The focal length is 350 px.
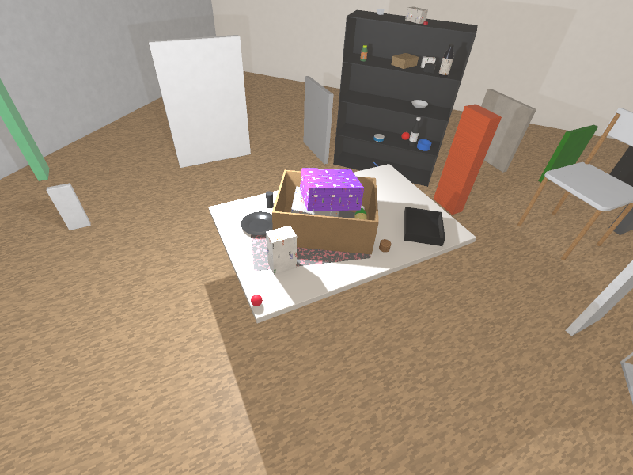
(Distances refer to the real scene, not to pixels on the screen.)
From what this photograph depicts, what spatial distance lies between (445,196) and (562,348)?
127.4cm

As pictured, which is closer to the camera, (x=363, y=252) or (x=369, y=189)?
(x=363, y=252)

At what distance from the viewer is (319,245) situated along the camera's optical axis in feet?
4.57

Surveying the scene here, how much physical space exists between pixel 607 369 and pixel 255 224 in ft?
6.36

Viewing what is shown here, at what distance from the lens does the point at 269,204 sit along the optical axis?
1577mm

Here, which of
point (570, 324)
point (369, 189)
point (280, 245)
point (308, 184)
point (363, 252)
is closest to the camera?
point (280, 245)

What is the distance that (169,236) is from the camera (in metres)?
2.38

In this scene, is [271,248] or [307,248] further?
[307,248]

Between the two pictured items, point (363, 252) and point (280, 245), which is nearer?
point (280, 245)

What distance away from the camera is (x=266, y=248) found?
1.40 metres

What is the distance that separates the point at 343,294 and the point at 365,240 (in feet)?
2.62

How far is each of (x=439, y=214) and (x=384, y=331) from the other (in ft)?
2.38

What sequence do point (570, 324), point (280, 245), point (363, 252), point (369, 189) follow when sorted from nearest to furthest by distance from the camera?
point (280, 245), point (363, 252), point (369, 189), point (570, 324)

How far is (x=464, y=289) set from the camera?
2.15 m

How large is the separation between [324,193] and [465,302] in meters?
1.29

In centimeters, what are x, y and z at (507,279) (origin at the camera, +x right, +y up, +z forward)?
(122.7, -26.7, 223.4)

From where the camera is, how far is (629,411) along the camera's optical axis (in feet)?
5.41

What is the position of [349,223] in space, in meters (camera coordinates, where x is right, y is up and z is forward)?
(0.123, 0.052, 1.305)

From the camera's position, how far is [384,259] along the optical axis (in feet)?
4.55

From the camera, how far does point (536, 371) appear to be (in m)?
1.77

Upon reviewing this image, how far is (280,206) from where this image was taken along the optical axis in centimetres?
145.0

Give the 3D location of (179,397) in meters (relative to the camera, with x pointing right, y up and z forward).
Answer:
(-0.632, -0.734, 1.601)

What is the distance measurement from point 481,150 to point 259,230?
1.70 meters
